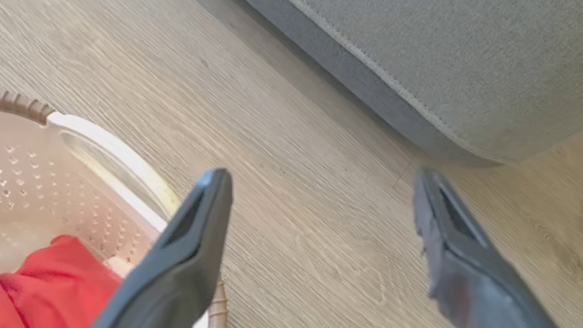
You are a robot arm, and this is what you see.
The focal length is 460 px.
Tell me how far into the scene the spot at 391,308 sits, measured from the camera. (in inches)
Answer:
About 18.5 inches
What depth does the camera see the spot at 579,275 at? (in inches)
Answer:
About 22.2 inches
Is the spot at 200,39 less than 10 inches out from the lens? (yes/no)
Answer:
No
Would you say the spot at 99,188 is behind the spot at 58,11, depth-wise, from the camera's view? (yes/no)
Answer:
No
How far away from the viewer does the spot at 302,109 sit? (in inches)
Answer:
About 20.8 inches
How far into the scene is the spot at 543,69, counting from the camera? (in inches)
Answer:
About 13.0 inches
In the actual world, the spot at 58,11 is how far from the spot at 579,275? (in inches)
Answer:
About 26.9 inches
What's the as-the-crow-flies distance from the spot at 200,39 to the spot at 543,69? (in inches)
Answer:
About 14.2 inches
